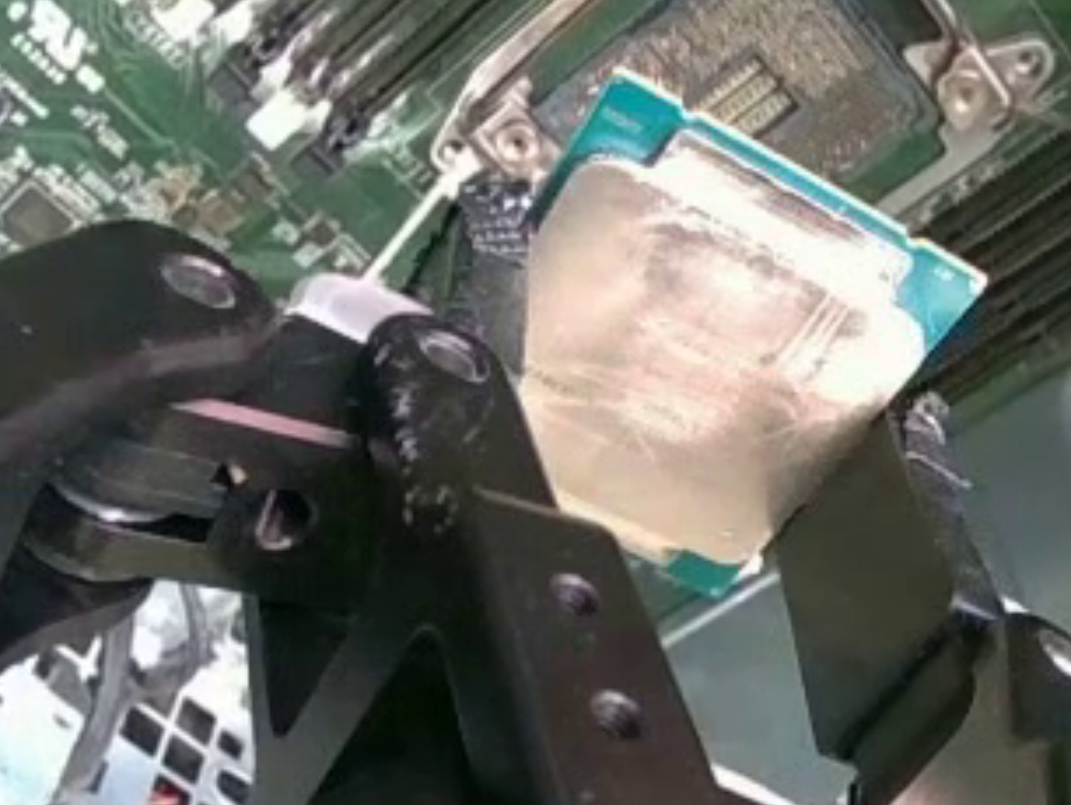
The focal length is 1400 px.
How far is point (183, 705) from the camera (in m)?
0.358
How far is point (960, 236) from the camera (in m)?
0.276
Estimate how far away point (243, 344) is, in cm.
10.3
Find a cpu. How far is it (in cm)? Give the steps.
Location: (701, 327)
Endpoints: (528, 249), (851, 439)
Size in the image = √((851 - 528)² + (439 - 249)²) = 375 px
Physical size ≈ 4.0 cm
Depth = focal length × physical size / size in the image = 1400 × 4.0 / 375 = 14.9 cm
